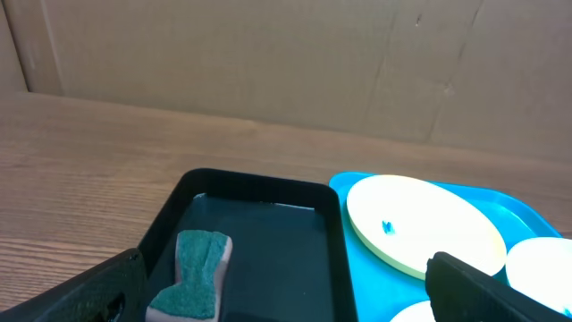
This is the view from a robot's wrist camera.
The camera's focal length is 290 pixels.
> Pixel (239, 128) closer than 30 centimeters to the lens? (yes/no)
no
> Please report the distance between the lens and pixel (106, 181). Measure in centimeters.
about 38.3 centimeters
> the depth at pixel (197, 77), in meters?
about 0.578 meters
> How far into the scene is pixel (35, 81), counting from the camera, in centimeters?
about 59.7 centimeters
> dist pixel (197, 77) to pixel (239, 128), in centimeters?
about 13.4 centimeters
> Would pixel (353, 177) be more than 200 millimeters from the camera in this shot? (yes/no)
yes
